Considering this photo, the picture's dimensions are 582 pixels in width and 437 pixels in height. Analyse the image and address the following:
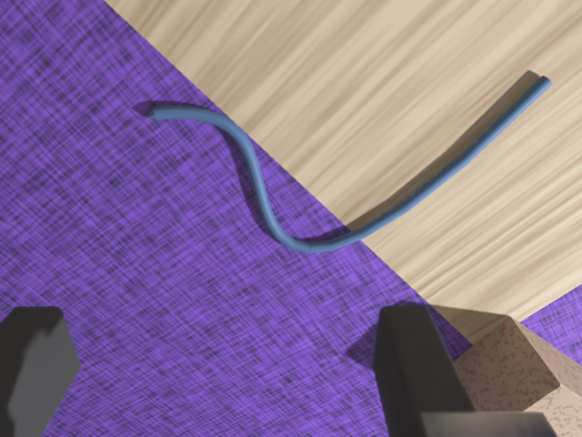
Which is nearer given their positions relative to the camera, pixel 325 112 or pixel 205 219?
pixel 325 112

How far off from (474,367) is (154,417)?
0.729 feet

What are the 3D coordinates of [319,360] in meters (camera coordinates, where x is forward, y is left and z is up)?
(0.261, -0.019, -0.094)

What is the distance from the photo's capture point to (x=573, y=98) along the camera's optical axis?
185 millimetres

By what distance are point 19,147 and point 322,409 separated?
0.248 m

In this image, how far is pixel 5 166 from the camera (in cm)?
20.0

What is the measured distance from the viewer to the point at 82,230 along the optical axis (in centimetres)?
21.6

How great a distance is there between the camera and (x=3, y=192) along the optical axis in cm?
20.6

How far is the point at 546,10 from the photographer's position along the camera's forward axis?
16.9 cm

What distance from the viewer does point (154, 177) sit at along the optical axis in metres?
0.202

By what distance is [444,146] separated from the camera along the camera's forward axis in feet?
0.640

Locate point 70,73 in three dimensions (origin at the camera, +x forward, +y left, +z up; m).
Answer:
(0.180, 0.100, 0.066)

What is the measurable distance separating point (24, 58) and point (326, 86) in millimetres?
136

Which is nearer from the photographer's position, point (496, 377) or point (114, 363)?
point (496, 377)

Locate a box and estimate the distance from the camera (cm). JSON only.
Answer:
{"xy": [523, 377], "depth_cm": 21.5}

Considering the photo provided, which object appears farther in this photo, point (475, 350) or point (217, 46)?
point (475, 350)

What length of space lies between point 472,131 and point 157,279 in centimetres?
18.7

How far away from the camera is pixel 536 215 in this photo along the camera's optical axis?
0.212 m
